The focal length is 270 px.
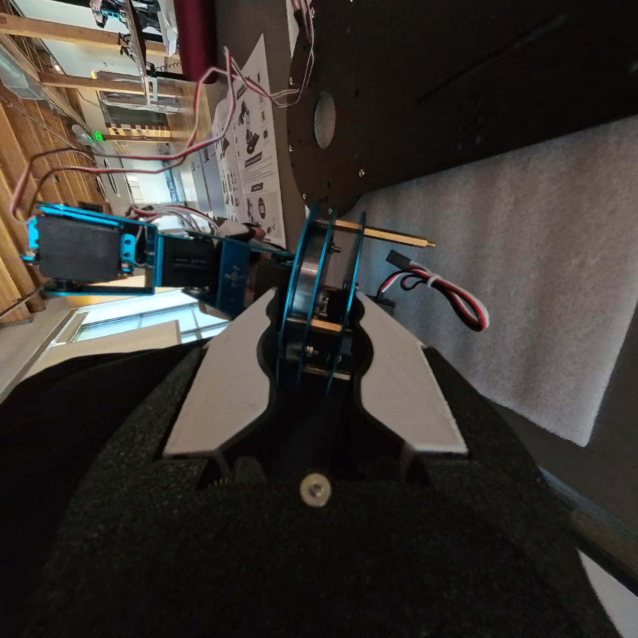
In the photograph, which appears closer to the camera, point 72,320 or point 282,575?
point 282,575

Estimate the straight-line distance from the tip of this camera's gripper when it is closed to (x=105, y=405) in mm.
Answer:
273

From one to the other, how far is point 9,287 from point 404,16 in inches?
198.12

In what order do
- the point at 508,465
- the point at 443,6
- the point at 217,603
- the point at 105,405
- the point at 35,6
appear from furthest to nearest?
the point at 35,6 > the point at 105,405 > the point at 443,6 > the point at 508,465 > the point at 217,603

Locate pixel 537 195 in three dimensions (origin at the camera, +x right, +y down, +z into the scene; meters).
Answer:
(0.099, -0.056, 0.121)

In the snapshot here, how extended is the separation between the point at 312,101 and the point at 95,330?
4.961m

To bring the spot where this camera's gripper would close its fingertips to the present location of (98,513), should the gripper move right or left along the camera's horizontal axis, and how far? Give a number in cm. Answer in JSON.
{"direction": "left", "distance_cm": 4.2}

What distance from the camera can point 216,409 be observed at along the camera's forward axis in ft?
0.236

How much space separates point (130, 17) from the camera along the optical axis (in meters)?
2.645

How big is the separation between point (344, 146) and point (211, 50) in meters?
0.472

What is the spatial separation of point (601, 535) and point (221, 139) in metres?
1.552

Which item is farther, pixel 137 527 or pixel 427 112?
pixel 427 112

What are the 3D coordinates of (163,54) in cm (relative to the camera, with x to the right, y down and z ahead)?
(-227.2, -388.0, 392.4)

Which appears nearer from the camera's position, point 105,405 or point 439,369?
point 439,369

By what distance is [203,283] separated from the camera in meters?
0.231

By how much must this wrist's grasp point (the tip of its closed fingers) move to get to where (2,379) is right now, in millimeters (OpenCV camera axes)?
(-2880, 565, 2287)

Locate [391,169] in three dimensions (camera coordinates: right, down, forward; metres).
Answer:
(0.049, -0.101, 0.181)

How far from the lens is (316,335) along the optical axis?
0.127m

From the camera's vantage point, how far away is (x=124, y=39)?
3.421 m

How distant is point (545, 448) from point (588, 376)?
53 millimetres

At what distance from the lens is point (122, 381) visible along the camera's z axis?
30.6cm

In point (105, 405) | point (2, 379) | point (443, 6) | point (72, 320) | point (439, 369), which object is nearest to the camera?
point (439, 369)

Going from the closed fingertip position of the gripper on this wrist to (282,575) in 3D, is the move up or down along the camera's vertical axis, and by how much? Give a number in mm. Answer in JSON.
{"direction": "down", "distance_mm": 55}

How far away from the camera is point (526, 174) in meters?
0.122

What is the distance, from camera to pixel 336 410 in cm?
29.6

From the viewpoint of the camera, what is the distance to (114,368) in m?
0.324

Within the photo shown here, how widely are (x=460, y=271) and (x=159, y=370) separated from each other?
33.5 cm
